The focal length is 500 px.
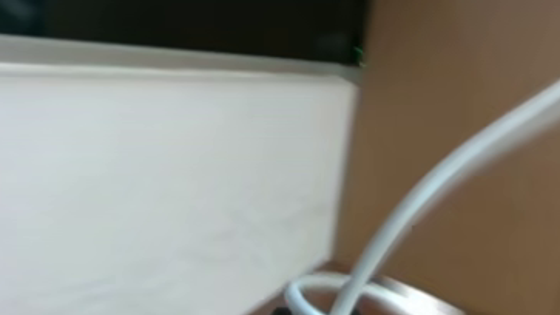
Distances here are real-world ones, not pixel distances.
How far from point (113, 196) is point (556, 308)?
28.79 inches

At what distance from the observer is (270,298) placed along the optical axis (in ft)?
2.725

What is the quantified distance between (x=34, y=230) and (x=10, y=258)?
0.028 m

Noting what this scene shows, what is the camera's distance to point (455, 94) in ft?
2.769

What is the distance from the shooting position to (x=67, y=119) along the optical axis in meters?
0.428

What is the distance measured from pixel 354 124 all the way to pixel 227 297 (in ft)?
1.354

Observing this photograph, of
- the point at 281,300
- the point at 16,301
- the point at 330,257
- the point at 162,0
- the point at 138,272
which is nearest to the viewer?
the point at 16,301

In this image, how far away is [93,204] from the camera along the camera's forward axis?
47.2 centimetres

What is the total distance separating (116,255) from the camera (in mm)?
511

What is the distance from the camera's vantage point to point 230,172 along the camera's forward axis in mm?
650

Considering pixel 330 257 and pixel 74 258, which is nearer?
pixel 74 258

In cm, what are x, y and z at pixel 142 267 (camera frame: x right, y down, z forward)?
(-14.6, 11.9, 54.9)

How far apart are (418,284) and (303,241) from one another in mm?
239

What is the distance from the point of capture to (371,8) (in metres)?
0.901

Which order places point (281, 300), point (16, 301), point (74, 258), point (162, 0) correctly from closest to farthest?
point (16, 301), point (74, 258), point (162, 0), point (281, 300)

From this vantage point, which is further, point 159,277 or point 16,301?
point 159,277

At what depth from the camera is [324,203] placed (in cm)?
94.2

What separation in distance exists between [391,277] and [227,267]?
1.292ft

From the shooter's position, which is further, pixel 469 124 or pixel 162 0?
pixel 469 124

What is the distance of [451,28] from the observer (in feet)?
2.726

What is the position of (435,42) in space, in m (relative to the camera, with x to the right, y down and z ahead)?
(0.270, -0.199, 0.848)

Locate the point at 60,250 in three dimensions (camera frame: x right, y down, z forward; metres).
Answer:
(-0.191, 0.082, 0.452)

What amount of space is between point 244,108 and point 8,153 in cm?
30.5
